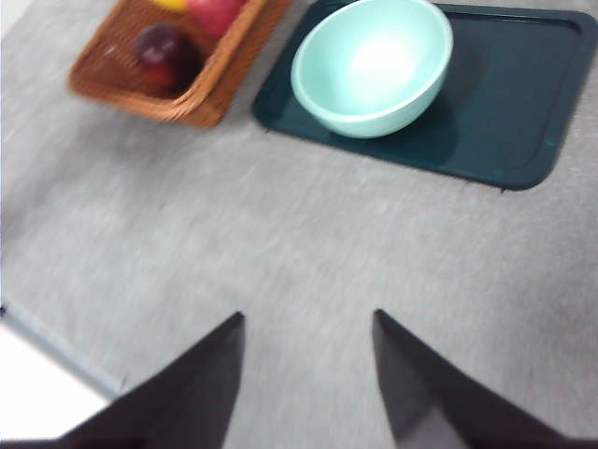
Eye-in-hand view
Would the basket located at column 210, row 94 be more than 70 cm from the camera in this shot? no
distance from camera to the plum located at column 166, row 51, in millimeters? I'd say 419 mm.
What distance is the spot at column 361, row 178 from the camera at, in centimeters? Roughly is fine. About 35 cm.
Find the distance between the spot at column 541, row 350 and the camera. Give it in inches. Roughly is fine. Somewhere near 10 in.
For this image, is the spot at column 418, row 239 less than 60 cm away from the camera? yes
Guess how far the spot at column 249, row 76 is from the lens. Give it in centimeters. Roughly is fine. That's 44 cm.
